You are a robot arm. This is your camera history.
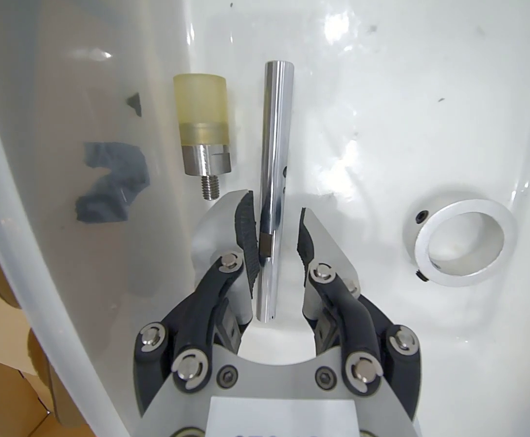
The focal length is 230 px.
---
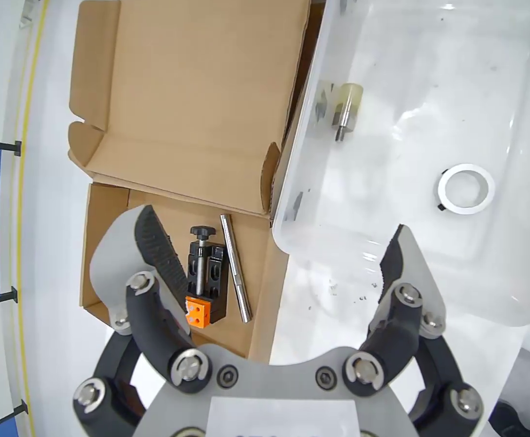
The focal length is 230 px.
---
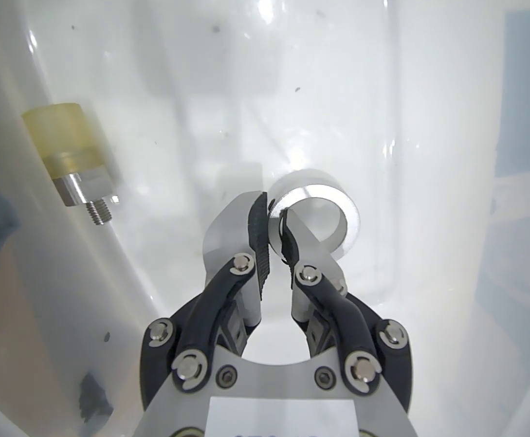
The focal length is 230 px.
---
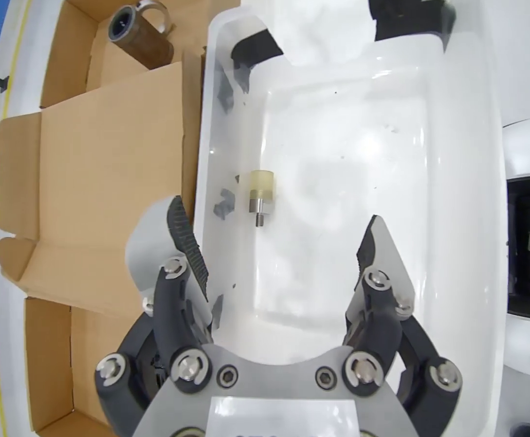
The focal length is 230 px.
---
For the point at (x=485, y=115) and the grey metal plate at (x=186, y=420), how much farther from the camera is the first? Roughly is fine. Depth difference is 0.14 meters.
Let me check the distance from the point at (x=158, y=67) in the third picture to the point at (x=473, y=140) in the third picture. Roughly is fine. I'd say 0.17 meters.
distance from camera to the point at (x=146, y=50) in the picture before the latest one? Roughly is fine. The depth is 0.11 meters.
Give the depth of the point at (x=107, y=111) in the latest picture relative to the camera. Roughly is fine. The camera is 0.29 meters from the point at (x=107, y=111) in the latest picture.
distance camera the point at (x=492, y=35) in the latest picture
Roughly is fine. About 0.20 meters.
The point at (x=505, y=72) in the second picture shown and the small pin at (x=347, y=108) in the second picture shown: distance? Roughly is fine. Somewhere around 0.16 meters.
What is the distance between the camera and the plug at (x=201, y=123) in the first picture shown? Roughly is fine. Maybe 0.11 meters.
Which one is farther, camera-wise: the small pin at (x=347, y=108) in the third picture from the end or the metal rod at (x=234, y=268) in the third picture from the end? The metal rod, it's more distant.
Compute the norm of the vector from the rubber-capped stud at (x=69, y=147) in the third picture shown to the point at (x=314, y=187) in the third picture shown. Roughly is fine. It comes to 0.12 meters.
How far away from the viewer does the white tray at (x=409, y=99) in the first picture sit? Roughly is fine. 0.11 meters or so.
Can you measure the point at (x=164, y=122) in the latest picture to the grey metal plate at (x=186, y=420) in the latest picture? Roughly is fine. 0.27 meters or so.
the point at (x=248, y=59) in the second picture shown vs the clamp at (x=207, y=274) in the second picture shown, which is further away I'd go with the clamp at (x=207, y=274) in the second picture shown.
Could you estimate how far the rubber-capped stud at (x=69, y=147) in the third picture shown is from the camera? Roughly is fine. I'd say 0.11 meters.
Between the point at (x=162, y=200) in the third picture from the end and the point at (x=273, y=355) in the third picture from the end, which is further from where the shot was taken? The point at (x=162, y=200) in the third picture from the end, it's more distant.
